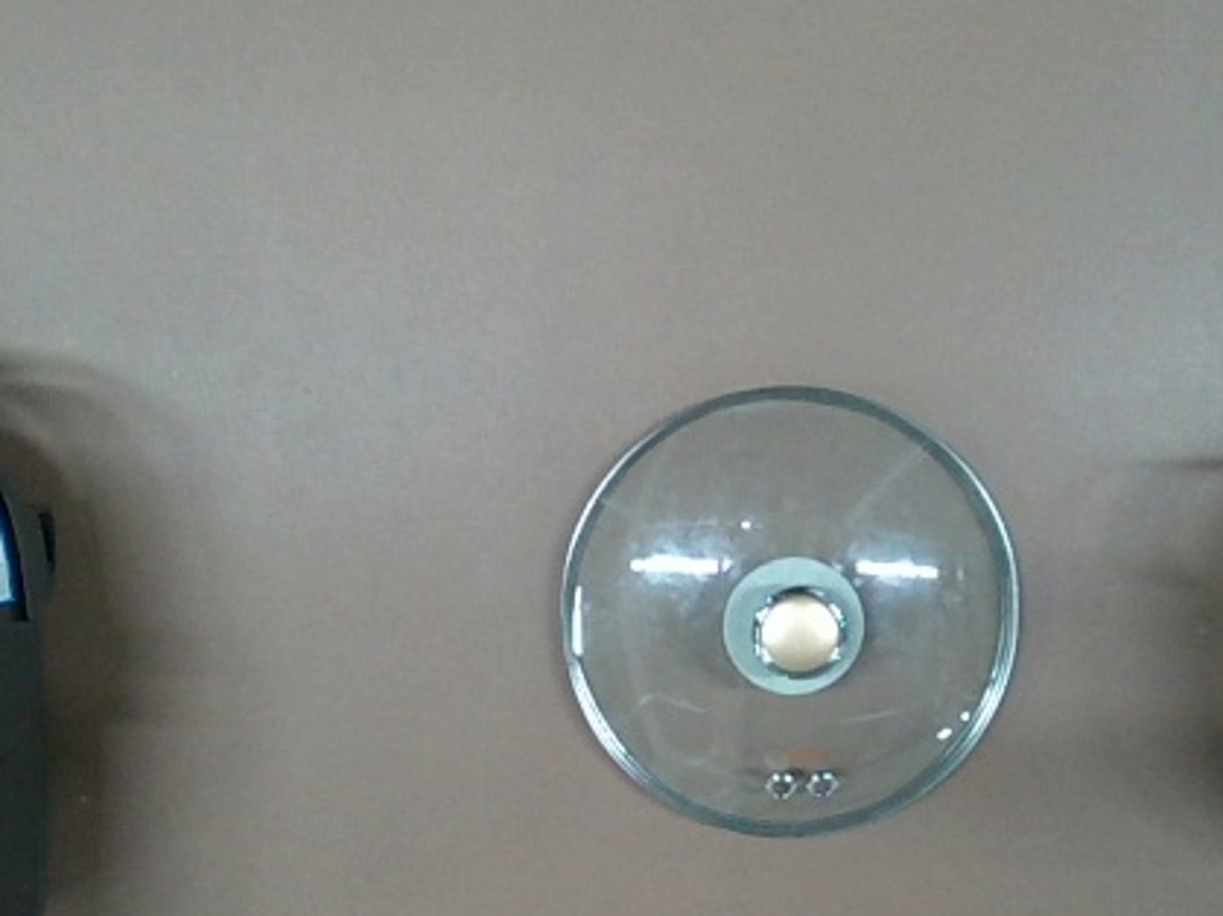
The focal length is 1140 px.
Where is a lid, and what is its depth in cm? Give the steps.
Position in the image: (792, 573)
Edges: (564, 611), (1017, 611)
Size in the image = 1017 − 564 = 453 px
Real size ≈ 23.9 cm
Depth = focal length × real size ÷ size in the image = 1140 × 23.9 ÷ 453 = 60.1 cm
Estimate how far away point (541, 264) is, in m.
0.595
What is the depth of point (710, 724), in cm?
61.1
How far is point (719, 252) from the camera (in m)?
0.590
